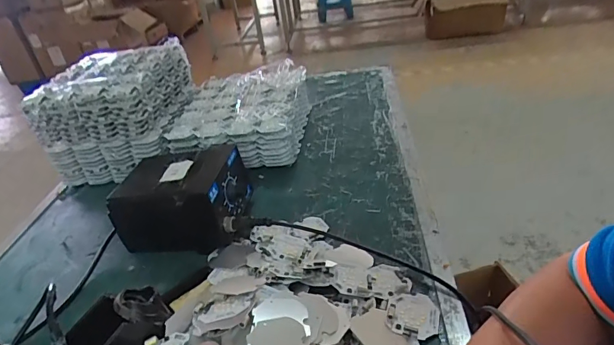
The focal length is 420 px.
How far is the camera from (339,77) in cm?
93.5

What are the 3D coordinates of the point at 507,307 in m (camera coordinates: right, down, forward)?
(0.158, 0.107, 0.328)

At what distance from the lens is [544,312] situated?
0.31 m

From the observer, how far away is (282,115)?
0.62 meters

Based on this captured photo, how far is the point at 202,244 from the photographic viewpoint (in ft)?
1.66

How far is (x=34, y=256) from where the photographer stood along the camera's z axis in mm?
556

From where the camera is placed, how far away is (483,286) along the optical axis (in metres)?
1.00

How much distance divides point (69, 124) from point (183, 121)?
0.16 metres

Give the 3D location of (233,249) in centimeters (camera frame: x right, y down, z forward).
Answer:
(-8.7, 9.2, 49.2)

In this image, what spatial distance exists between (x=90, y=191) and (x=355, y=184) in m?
0.44

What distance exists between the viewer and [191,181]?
1.578 feet

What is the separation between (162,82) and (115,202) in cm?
26.1

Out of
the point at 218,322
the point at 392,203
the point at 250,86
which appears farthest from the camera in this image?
the point at 250,86

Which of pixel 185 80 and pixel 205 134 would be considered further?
pixel 185 80

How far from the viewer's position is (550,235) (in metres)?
1.48

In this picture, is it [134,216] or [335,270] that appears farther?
[134,216]

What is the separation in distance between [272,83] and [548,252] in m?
1.22

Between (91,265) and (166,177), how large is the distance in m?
0.15

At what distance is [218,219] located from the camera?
0.49 metres

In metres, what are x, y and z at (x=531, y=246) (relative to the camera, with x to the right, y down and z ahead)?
(0.792, 0.260, 1.462)

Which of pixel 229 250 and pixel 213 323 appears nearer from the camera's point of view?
pixel 213 323

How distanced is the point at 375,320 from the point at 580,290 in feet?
0.55

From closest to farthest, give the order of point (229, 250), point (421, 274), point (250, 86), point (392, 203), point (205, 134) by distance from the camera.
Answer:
point (421, 274) → point (229, 250) → point (392, 203) → point (205, 134) → point (250, 86)
